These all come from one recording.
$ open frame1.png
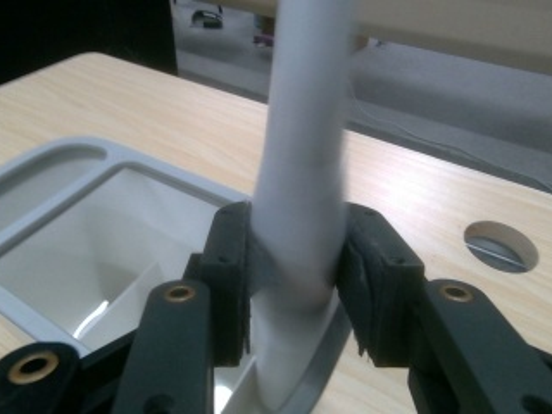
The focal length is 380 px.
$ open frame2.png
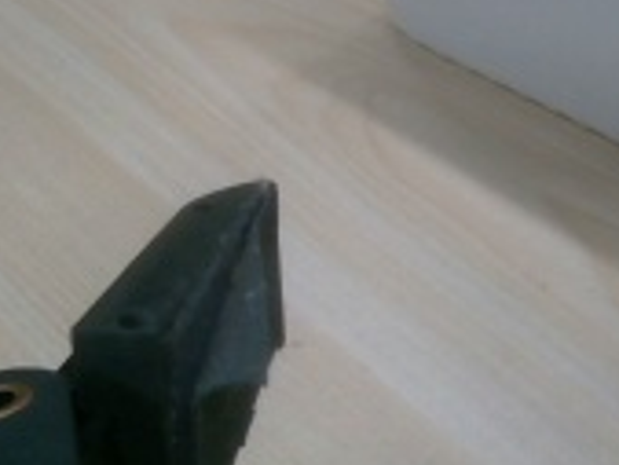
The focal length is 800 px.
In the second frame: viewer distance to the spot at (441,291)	205 millimeters.
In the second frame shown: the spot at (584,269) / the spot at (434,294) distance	40 millimeters.
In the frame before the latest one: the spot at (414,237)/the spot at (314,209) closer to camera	The spot at (314,209).
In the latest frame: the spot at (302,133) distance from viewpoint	248 millimeters.
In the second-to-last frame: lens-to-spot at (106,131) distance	369 millimeters.
